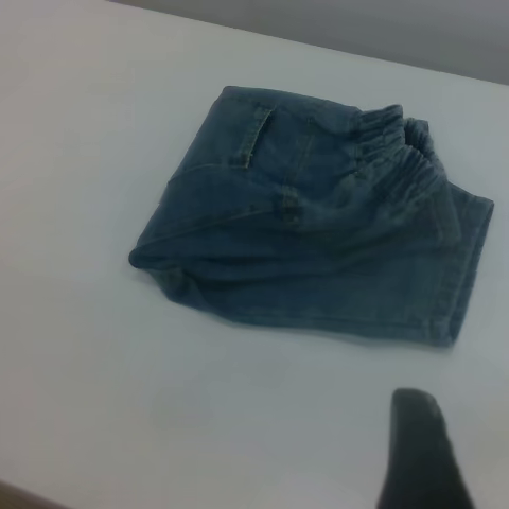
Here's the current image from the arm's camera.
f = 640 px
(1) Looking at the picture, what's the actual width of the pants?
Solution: It's about 11.3 inches across.
